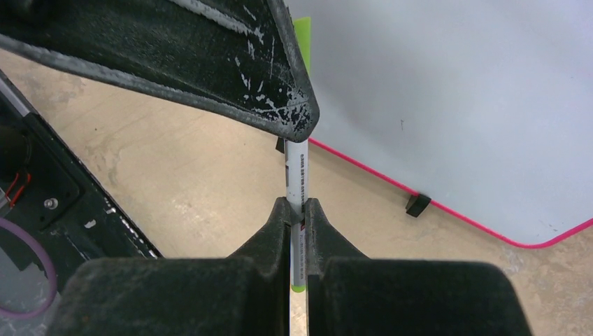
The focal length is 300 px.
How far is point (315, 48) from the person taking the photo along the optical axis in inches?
9.73

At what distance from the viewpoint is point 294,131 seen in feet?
0.317

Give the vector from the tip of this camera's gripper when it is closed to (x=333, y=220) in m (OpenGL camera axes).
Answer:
(0.038, -0.038, -0.197)

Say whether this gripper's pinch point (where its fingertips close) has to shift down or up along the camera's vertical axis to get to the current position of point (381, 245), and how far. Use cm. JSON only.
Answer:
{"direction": "down", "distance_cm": 6.6}

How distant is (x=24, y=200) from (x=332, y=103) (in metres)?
0.385

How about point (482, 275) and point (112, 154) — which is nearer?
point (482, 275)

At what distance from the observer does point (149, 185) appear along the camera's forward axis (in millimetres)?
364

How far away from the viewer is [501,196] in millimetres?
279

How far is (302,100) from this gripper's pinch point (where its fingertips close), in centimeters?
6.8

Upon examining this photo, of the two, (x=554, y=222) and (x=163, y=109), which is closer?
(x=554, y=222)

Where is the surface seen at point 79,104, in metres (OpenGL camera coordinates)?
(-0.282, 0.087, -0.379)

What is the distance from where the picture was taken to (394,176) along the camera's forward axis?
313 mm

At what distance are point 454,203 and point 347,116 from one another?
14.0 cm

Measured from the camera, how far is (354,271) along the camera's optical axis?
33 millimetres

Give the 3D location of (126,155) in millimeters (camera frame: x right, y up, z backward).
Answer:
(-215, 22, -369)

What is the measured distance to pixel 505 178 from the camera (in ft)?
0.872

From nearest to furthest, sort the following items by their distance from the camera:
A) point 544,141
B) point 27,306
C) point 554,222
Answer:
point 544,141, point 554,222, point 27,306

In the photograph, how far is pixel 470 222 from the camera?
311mm

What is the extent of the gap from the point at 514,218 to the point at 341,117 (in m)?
0.191

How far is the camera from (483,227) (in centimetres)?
30.9

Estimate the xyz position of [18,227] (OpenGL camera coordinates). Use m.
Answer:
(-0.338, -0.064, -0.357)

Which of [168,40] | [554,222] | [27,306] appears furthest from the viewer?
[27,306]

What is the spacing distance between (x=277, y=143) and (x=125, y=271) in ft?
0.988

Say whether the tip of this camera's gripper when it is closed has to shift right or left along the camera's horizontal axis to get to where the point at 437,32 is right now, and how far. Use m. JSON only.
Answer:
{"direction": "right", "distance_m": 0.096}

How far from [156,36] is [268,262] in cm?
6.2

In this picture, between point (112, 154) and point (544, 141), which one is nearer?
point (544, 141)

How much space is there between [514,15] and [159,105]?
0.361 metres
